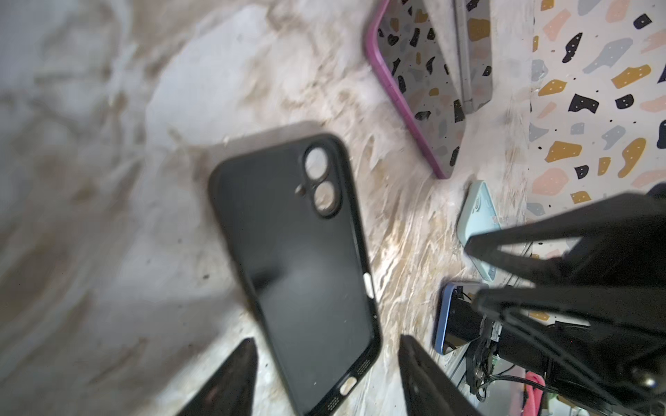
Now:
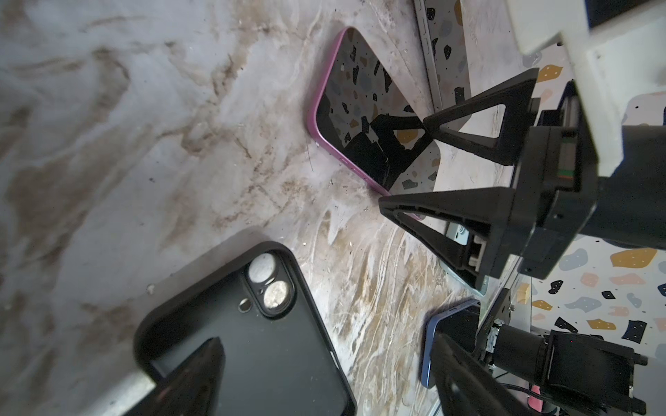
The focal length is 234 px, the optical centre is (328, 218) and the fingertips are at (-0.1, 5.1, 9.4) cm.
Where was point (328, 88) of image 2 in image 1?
[384, 15]
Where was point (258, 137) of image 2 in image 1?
[324, 39]
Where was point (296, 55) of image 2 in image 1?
out of view
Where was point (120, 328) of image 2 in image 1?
[197, 168]
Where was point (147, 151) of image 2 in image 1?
[239, 9]
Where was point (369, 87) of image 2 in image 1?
[414, 29]
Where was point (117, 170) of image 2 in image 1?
[214, 15]
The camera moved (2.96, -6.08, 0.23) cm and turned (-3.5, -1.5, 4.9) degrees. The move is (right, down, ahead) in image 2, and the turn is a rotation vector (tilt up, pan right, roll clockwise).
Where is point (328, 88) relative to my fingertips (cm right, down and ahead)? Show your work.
Same point in image 1: (384, 15)
Lens distortion: small
Corrected for the turn = (384, 15) rotated by (3.5, 1.5, -4.9) degrees = (375, -18)
Parallax in y = -18 - 88 = -106 px
Pixels from centre = -18 - 218 = -236 px
Depth = (focal length × move down - pixels from centre × move ahead) / parallax = (234 × (-6.08) - (-236) × 0.23) / (-106) = (-1422.72 - (-54.28)) / (-106) = -1368.44 / (-106) = 12.9 cm
Right of the camera ≈ 0.0 cm
Down from the camera ≈ -6.7 cm
From the fingertips = (right, down, depth) - fingertips = (0.0, -6.7, 12.9) - (-0.1, 5.1, 9.4) = (0.1, -11.8, 3.5) cm
Between the fingers? no
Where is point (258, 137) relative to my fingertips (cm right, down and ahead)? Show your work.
Same point in image 1: (324, 39)
Lens distortion: small
Corrected for the turn = (324, 39) rotated by (3.5, 1.5, -4.9) degrees = (313, 16)
Parallax in y = 16 - 137 = -121 px
Pixels from centre = 16 - 218 = -202 px
Depth = (focal length × move down - pixels from centre × move ahead) / parallax = (234 × (-6.08) - (-202) × 0.23) / (-121) = (-1422.72 - (-46.46)) / (-121) = -1376.26 / (-121) = 11.4 cm
Right of the camera ≈ -3.4 cm
Down from the camera ≈ -3.7 cm
From the fingertips = (right, down, depth) - fingertips = (-3.4, -3.7, 11.4) - (-0.1, 5.1, 9.4) = (-3.3, -8.8, 2.0) cm
Between the fingers? no
